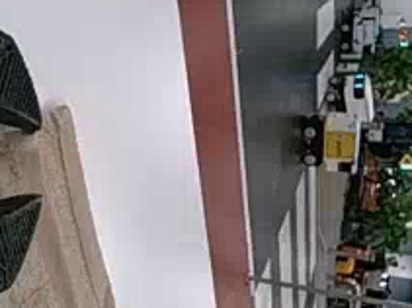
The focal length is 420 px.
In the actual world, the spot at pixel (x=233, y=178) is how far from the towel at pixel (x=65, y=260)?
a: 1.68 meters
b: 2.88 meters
b
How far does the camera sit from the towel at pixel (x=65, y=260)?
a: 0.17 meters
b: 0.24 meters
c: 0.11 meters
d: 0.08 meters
b
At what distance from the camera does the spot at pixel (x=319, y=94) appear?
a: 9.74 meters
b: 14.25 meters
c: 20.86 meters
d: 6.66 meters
d
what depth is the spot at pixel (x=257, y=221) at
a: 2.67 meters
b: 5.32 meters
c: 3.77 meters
c
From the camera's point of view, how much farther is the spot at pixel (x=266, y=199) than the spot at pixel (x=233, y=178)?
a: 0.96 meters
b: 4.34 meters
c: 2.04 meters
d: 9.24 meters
a
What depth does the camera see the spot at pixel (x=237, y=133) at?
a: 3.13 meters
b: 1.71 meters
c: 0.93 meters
a
